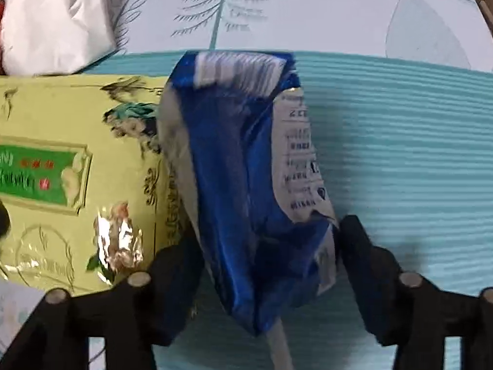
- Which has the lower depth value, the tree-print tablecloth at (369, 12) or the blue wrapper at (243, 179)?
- The blue wrapper, it seems.
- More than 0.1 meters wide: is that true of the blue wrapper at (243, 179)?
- Nope
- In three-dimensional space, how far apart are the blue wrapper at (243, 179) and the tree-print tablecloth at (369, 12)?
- Just about 14.5 centimeters.
